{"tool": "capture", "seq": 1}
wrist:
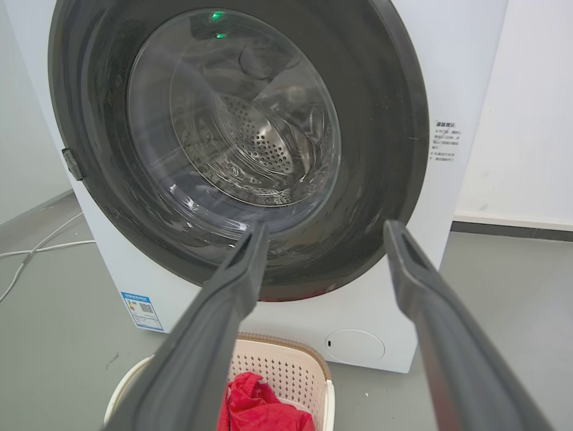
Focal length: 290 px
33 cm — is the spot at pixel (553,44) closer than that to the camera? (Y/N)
N.
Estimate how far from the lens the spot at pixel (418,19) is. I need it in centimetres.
27.9
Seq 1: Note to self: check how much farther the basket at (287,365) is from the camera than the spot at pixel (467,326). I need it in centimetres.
46.9
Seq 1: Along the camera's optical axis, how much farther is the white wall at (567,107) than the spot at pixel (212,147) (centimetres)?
23.5
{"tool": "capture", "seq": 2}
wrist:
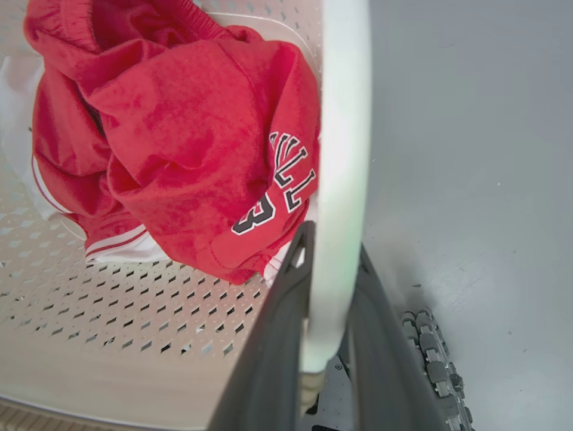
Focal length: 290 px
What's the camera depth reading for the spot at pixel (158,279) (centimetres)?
25.3
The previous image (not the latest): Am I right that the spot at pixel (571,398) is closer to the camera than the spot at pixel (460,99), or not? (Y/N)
N.
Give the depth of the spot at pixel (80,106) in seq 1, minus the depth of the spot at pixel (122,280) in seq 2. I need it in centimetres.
16.2
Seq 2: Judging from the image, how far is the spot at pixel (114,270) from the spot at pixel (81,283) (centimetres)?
2.5
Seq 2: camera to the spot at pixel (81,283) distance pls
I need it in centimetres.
25.3
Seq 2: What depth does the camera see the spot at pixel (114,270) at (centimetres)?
26.1
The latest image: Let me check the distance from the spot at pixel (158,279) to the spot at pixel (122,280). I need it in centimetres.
3.0
